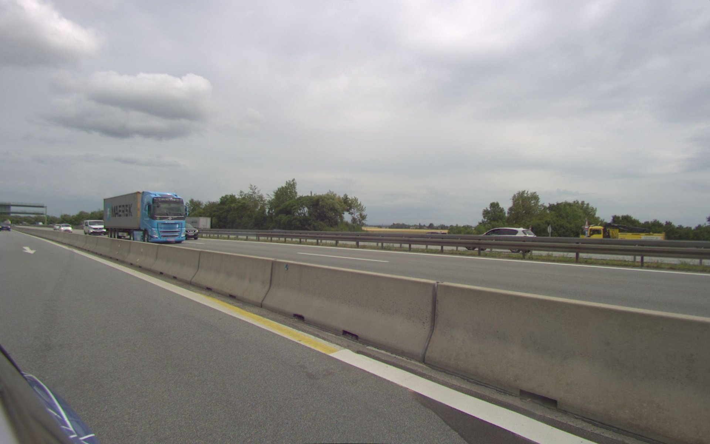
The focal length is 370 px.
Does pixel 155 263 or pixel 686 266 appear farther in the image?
pixel 686 266

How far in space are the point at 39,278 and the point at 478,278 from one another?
40.0ft

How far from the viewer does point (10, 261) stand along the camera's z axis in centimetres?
1513

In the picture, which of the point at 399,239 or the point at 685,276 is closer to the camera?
the point at 685,276

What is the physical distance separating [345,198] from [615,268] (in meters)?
64.1

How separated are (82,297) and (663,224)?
208 feet

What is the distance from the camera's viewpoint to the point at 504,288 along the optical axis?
8.79 meters

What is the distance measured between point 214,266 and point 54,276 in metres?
5.86

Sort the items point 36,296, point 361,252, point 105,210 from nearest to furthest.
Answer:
point 36,296, point 361,252, point 105,210

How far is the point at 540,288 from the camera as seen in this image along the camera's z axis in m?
8.70

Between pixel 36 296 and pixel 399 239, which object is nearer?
pixel 36 296

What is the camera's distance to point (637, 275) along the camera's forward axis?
10.5 m

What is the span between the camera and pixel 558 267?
505 inches

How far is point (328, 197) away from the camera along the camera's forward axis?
74593mm

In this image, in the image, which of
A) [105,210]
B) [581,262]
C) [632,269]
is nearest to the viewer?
[632,269]

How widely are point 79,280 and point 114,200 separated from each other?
28.9 metres

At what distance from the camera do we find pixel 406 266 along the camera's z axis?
12.9 metres

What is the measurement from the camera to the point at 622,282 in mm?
9499

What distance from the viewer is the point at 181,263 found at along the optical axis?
10.0 metres

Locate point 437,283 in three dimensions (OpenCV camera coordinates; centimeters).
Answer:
(222, 155, 931)

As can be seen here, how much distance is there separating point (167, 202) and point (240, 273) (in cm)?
2518

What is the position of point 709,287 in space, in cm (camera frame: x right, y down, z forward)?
(839, 152, 860)

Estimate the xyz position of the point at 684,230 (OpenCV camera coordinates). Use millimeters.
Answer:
(43671, 1274, 48132)
